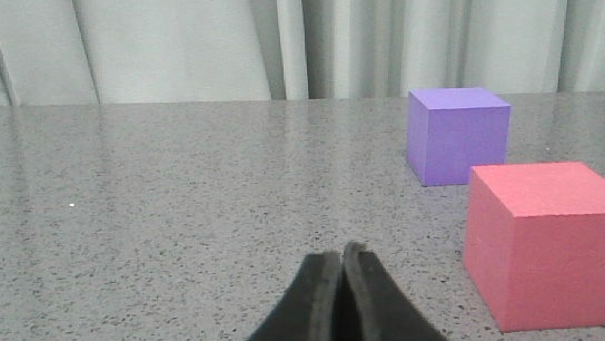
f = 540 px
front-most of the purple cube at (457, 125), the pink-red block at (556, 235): The pink-red block
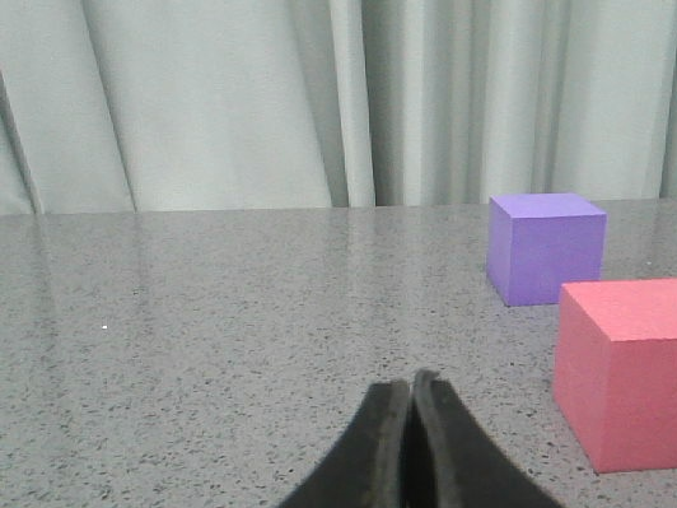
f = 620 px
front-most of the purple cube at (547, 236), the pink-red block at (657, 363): The pink-red block
